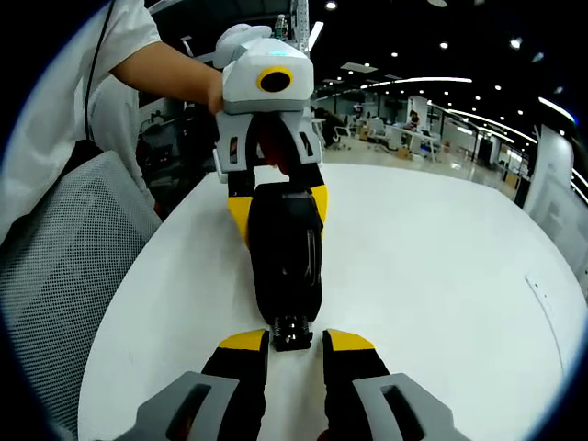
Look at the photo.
range offset the point at (207, 211) behind the point at (410, 266): 4 inches
the point at (220, 340) depth from viewpoint: 5 inches
camera depth of the point at (446, 279): 7 inches
camera range to the point at (170, 221): 11 inches
measured distance the point at (170, 221) to the point at (220, 340): 9 inches
